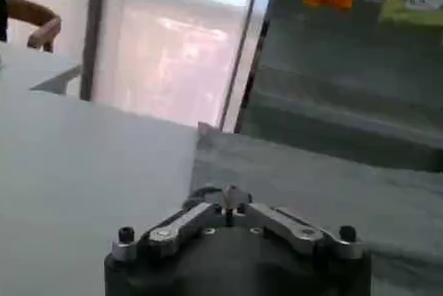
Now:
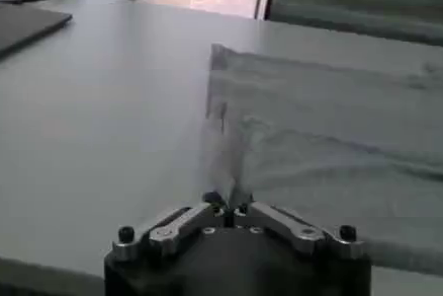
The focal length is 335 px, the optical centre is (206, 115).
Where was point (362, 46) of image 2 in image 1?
[389, 200]
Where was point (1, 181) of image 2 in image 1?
out of view
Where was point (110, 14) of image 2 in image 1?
[9, 128]
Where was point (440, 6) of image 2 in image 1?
[421, 105]
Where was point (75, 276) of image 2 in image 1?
out of view
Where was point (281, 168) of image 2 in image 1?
out of view
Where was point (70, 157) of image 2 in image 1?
out of view
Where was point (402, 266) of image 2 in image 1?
out of view
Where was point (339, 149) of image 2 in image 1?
out of view
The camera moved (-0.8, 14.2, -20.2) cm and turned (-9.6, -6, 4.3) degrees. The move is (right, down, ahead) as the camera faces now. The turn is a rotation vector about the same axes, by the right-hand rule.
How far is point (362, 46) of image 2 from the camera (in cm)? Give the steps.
Match in image 1: (389, 200)
Lens distortion: small
Without the rotation = (389, 200) rotated by (9.6, 6, -4.3) degrees = (436, 130)
Shift in y = 130 - 46 = 84 px
Pixels from centre = 130 - 115 = 15 px
Depth = (focal length * move down - pixels from centre * move ahead) / shift = (335 * 14.2 - 15 * (-20.2)) / 84 = (4757 - (-303)) / 84 = 5060 / 84 = 60.2 cm
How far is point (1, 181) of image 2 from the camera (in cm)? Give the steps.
Match in image 1: out of view, so can't triangulate
Depth by eye ≈ 21.8 cm
